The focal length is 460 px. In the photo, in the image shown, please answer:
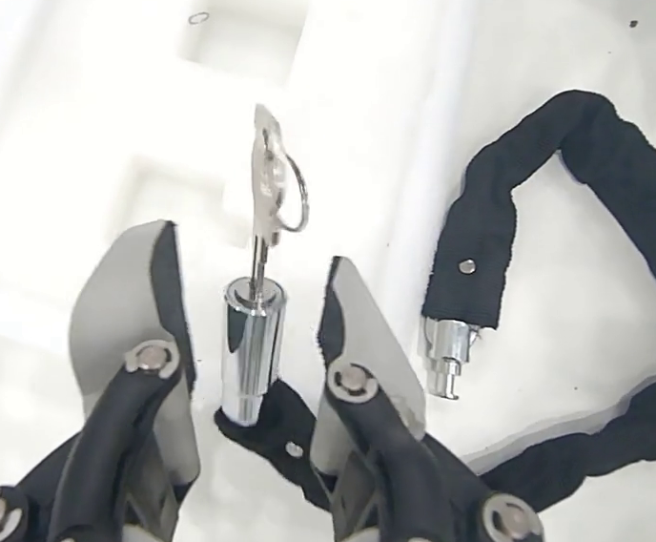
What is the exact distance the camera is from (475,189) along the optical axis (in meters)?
0.229

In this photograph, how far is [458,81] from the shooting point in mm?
208

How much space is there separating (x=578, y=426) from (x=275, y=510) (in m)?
0.148

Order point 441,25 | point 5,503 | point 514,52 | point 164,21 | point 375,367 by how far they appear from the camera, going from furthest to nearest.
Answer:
point 514,52
point 441,25
point 164,21
point 375,367
point 5,503

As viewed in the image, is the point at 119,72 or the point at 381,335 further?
the point at 119,72

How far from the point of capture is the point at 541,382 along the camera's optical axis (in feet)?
0.761

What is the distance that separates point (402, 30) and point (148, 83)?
0.117 meters

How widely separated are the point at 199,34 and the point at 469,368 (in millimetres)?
201

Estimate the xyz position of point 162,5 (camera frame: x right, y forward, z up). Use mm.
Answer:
(-74, 195, 121)

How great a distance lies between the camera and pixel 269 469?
0.191 meters

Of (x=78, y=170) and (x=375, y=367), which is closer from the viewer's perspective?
(x=375, y=367)

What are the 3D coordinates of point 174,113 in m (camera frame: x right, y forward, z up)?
(-0.065, 0.186, 0.067)

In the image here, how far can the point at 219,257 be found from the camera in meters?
0.179

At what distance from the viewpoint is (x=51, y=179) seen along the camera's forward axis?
6.73 inches

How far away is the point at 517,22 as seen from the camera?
0.271 m

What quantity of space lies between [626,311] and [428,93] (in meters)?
0.149

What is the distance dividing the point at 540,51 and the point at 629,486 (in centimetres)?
22.8

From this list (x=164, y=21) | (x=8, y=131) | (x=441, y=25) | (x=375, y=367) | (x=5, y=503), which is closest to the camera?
(x=5, y=503)

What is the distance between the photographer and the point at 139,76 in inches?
7.33

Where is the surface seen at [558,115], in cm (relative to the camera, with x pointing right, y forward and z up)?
(11.1, 23.8, 7.5)

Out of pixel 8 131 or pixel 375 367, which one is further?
pixel 8 131

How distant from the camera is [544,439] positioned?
0.745 ft

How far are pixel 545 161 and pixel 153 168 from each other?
189mm
